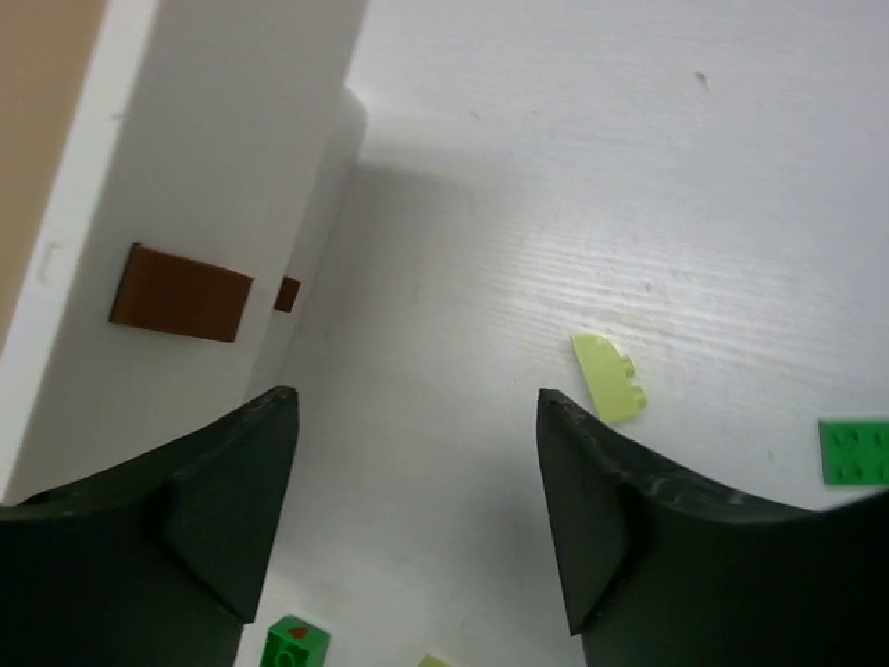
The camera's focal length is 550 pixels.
[request] Which side of the yellow-green lego located at (618, 399) is the green lego located at (853, 445) on in the image, left or right?
[reply] Right.
[request] Would the yellow-green lego located at (618, 399) turn out too wide for fingers spreading to 0.06 metres?
[reply] No.
